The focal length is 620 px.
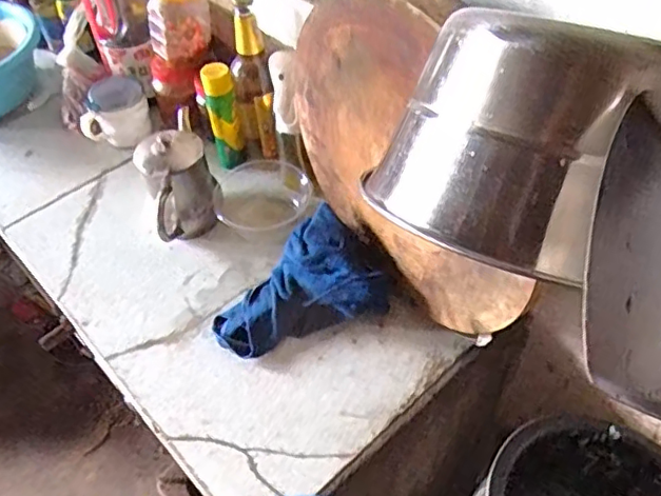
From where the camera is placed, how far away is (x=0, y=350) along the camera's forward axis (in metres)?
1.65

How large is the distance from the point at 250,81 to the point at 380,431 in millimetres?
502

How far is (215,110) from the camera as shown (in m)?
0.90

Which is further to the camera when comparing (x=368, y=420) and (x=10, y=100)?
(x=10, y=100)

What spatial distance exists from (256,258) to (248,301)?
8.9 cm

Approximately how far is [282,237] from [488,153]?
596 mm

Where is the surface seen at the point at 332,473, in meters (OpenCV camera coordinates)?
(0.002, 0.239, 0.655)

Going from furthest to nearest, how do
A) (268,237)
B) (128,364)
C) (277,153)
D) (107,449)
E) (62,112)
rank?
(107,449)
(62,112)
(277,153)
(268,237)
(128,364)

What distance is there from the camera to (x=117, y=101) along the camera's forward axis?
3.306 ft

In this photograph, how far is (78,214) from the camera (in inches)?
36.57

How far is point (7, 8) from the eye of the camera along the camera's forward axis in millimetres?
1107

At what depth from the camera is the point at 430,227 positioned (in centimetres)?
26.3

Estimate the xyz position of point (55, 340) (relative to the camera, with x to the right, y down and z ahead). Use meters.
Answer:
(-0.594, 0.200, 1.330)

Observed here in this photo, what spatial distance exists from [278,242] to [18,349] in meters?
1.15

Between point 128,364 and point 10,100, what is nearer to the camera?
point 128,364

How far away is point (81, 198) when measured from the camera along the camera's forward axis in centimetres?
94.7

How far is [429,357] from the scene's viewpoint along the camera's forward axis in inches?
29.05

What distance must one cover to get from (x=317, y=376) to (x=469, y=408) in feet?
0.84

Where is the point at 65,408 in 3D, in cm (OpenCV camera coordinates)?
(-68.6, 41.6, 159.7)

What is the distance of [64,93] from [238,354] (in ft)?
1.96

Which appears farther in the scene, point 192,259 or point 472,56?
point 192,259

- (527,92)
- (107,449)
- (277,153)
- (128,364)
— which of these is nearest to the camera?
(527,92)

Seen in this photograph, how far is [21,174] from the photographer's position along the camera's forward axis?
3.313 ft
